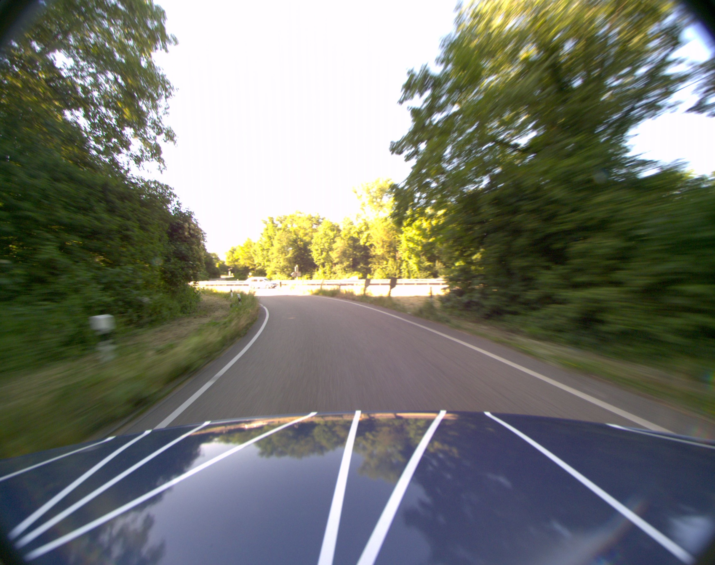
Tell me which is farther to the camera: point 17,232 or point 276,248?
point 276,248

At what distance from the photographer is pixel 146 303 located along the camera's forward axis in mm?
8888

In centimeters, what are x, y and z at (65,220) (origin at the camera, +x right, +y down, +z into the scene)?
(-907, -200, 775)

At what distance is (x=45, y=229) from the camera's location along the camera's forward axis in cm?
726

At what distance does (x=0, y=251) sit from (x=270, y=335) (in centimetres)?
814

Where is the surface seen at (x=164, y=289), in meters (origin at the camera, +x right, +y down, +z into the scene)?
(-10.13, 0.21, 13.06)

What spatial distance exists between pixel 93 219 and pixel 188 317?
6285mm

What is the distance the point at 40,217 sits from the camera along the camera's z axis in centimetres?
715

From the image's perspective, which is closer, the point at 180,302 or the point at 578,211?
the point at 578,211

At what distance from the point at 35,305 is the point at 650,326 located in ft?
43.6

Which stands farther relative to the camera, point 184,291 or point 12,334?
point 184,291

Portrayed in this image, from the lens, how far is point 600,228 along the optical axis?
542cm

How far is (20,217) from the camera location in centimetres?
686

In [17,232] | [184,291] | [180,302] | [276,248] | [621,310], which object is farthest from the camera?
[276,248]

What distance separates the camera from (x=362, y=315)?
11.2 meters

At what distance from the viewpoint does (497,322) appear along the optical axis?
8.24 m

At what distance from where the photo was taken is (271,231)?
79.2 meters

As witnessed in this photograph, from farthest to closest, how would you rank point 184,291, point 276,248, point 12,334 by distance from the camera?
point 276,248 → point 184,291 → point 12,334

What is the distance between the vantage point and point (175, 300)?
13697mm

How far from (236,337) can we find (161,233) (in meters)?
9.19

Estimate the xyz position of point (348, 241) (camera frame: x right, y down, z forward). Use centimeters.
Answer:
(-299, -1213, 7020)

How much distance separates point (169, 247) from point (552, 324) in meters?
17.8

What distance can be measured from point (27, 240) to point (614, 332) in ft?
46.7
